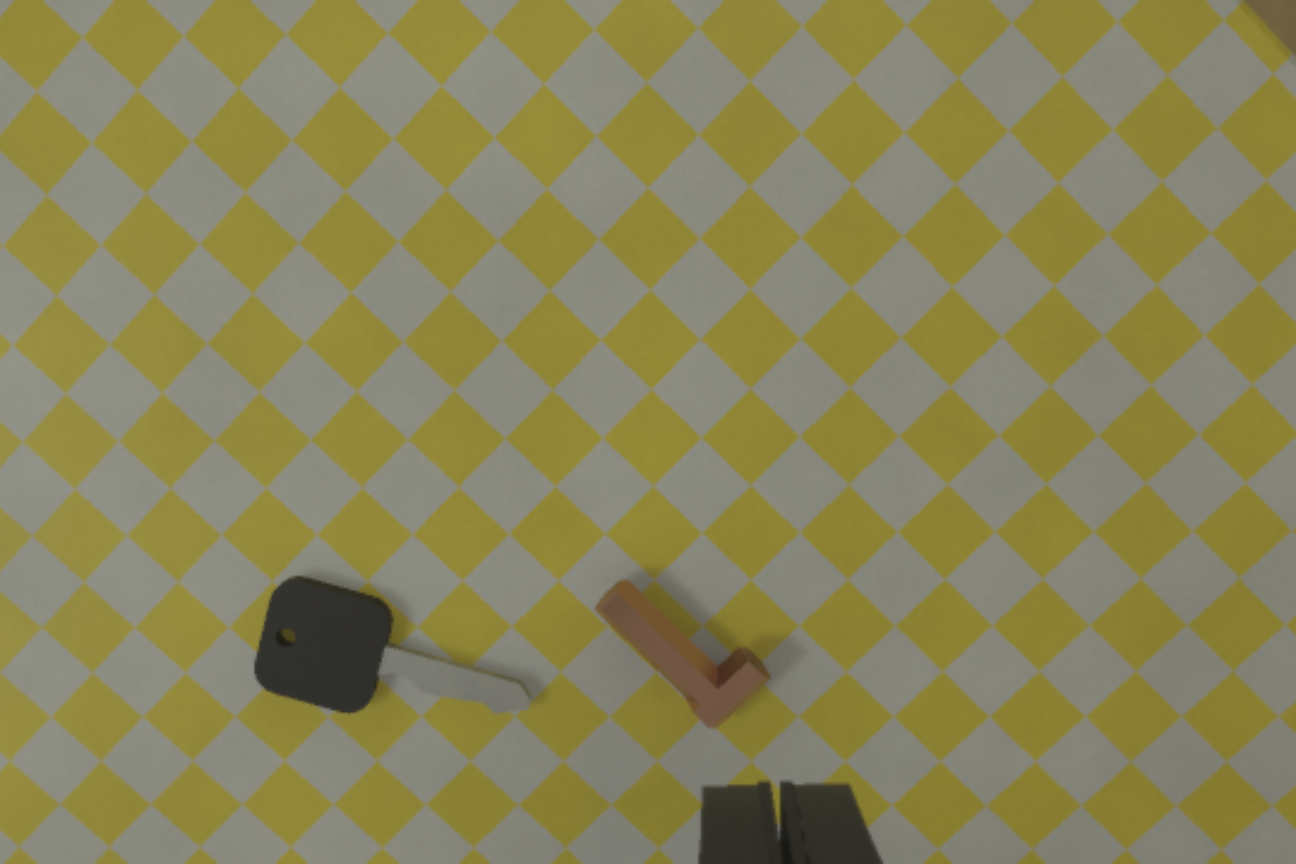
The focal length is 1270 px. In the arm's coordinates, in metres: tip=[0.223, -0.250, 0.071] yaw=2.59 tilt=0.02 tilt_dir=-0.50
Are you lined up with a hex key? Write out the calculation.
Hex key: at (682, 658)
Where the gripper would land: (750, 573)
Error right in the image ≈ -0.014 m
Error up in the image ≈ -0.014 m
Image right, in the arm's axes = (cos(yaw), sin(yaw)) = (cos(2.59), sin(2.59)) = (-0.852, 0.524)
Image up, in the arm's axes = (-sin(yaw), cos(yaw)) = (-0.524, -0.852)
Move = error right × image right + error up × image up = -0.014 × (-0.852, 0.524) + (-0.014) × (-0.524, -0.852) = (0.019, 0.005) m
Target = tip + move = (0.223, -0.250) + (0.019, 0.005) = (0.242, -0.245) m
Length of the move = √(0.019² + 0.005²) = 0.01965 m
Lined up (within 0.02 m)? 0.01965 < 0.02, so yes
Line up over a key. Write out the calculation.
Key: at (358, 654)
Where the gripper would land: (750, 573)
Error right in the image ≈ -0.079 m
Error up in the image ≈ -0.015 m
Image right, in the arm's axes = (cos(yaw), sin(yaw)) = (cos(2.59), sin(2.59)) = (-0.852, 0.524)
Image up, in the arm's axes = (-sin(yaw), cos(yaw)) = (-0.524, -0.852)
Move = error right × image right + error up × image up = -0.079 × (-0.852, 0.524) + (-0.015) × (-0.524, -0.852) = (0.075, -0.029) m
Target = tip + move = (0.223, -0.250) + (0.075, -0.029) = (0.298, -0.279) m
Length of the move = √(0.075² + (-0.029)²) = 0.080 m
Lined up already (within 0.02 m)? 0.080 ≥ 0.02, so no
